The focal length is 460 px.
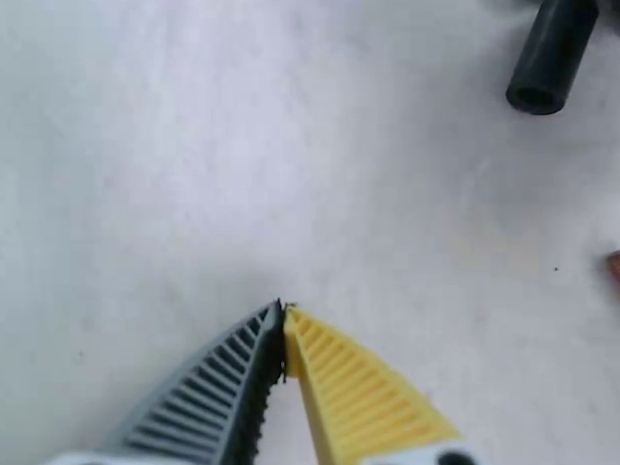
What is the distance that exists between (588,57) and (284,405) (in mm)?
155

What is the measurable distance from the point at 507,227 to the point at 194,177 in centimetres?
10.5

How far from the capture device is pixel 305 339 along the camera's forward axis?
113mm

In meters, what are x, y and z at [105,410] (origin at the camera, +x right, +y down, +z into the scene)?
(-0.064, 0.056, 0.144)

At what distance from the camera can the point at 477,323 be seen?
0.468ft

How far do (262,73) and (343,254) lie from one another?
7.0 centimetres

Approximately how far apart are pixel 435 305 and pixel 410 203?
3.4cm

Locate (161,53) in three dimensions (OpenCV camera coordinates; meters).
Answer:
(-0.053, -0.064, 0.166)

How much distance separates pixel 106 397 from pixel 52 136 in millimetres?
91

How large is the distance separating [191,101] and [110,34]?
4.1 centimetres

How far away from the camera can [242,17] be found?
167 mm

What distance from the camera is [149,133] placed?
160 mm

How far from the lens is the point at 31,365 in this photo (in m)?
0.147

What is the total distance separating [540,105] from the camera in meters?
0.151

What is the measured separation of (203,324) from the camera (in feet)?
0.480

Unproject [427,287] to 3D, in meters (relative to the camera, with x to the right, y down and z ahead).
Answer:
(0.038, 0.018, 0.145)

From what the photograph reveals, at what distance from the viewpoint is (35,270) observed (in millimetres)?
153

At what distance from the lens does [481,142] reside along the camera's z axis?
15.4cm
